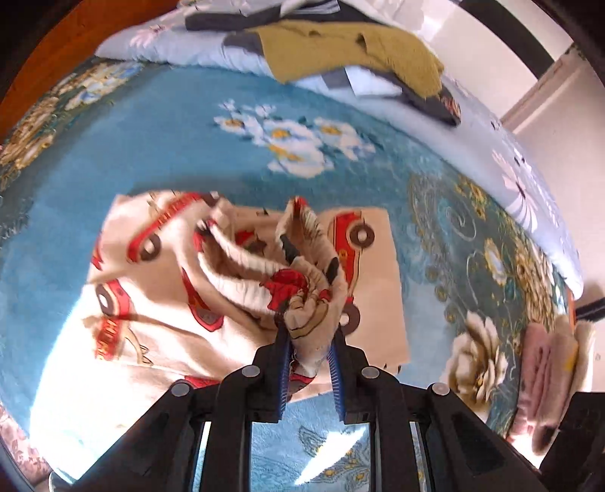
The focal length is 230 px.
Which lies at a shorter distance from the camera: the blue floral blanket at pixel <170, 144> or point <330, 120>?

the blue floral blanket at pixel <170, 144>

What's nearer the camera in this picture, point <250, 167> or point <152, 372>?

point <152, 372>

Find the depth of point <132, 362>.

10.9 cm

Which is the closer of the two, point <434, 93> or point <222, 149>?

point <222, 149>

